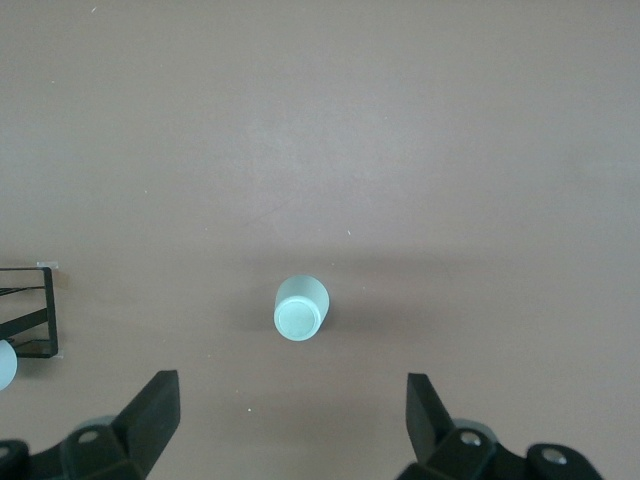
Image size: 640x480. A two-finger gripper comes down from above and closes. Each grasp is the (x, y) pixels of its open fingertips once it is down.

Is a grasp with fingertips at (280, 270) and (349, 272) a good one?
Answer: No

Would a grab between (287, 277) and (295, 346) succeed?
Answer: Yes

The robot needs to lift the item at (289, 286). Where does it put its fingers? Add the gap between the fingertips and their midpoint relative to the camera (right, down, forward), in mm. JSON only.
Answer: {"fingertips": [[269, 300], [330, 316]], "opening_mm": 79, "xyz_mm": [-28, 84, 485]}

